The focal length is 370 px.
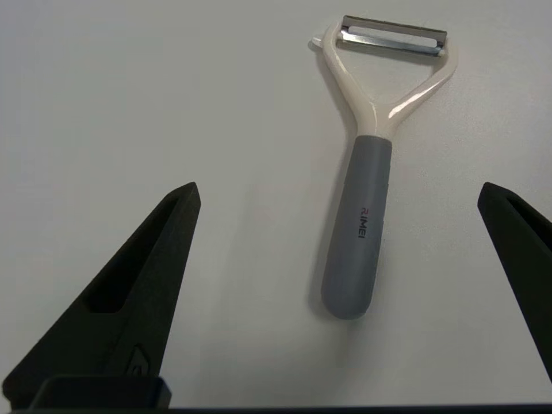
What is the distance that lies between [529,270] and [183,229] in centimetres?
9.2

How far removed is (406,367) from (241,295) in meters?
0.093

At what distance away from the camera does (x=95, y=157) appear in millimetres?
203

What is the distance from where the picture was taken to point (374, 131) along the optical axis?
17.5 cm

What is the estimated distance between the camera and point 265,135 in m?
0.194

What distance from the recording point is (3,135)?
0.208 meters

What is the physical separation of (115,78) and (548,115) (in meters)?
0.227

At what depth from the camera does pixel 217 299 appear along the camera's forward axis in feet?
0.637

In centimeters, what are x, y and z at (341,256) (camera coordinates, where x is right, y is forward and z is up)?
(3.0, 16.5, -2.2)

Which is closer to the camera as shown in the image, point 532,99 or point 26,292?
point 532,99

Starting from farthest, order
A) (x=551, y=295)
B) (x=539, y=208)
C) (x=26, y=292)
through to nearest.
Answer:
(x=26, y=292) > (x=539, y=208) > (x=551, y=295)

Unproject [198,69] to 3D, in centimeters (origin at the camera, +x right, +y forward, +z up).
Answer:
(-4.0, 19.9, 7.2)

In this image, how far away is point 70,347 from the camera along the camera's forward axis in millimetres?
69

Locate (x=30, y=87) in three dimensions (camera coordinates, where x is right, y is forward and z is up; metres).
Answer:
(-0.127, 0.208, 0.062)

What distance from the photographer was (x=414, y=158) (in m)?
0.185

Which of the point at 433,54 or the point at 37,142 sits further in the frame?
the point at 37,142

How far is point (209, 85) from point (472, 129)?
0.455 ft

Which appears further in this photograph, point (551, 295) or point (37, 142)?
point (37, 142)

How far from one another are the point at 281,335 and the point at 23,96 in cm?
18.3

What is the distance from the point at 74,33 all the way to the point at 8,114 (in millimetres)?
54

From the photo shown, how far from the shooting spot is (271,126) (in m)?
0.194

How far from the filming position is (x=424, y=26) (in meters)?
0.187

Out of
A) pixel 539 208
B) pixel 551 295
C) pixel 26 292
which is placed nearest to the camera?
pixel 551 295
